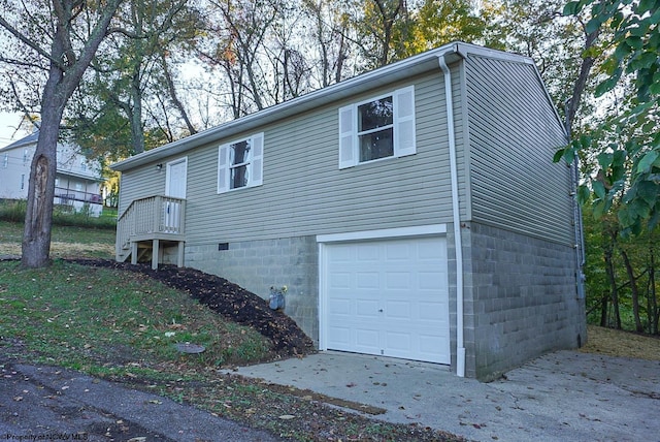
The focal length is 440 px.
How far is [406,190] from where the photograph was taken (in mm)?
7184

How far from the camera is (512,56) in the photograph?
8688 millimetres

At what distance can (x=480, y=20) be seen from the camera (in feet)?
51.2

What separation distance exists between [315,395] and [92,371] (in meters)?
2.56

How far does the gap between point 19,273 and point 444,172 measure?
31.0ft

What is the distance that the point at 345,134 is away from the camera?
26.6 feet

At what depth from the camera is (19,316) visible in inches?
282

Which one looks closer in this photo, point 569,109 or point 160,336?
point 160,336

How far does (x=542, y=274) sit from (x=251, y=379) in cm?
641

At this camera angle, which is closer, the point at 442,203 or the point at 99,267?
the point at 442,203

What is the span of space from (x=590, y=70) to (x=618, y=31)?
43.3ft

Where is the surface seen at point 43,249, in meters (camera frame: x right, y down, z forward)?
(-6.85, 0.68, 10.53)

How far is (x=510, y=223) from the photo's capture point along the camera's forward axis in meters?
7.83

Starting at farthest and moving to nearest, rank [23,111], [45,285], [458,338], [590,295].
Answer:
[590,295] → [23,111] → [45,285] → [458,338]

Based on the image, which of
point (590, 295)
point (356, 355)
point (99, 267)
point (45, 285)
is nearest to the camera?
point (356, 355)

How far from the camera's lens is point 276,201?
9195 millimetres

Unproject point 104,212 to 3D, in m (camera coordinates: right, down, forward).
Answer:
(-19.13, -0.74, 37.38)

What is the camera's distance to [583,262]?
1175 centimetres

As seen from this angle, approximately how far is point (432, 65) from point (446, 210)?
2.29 metres

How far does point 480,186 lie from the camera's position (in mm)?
6836

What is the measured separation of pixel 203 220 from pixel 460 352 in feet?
23.0

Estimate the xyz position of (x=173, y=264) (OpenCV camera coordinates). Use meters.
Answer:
(-4.03, 1.13, 11.37)

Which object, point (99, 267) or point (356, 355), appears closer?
point (356, 355)
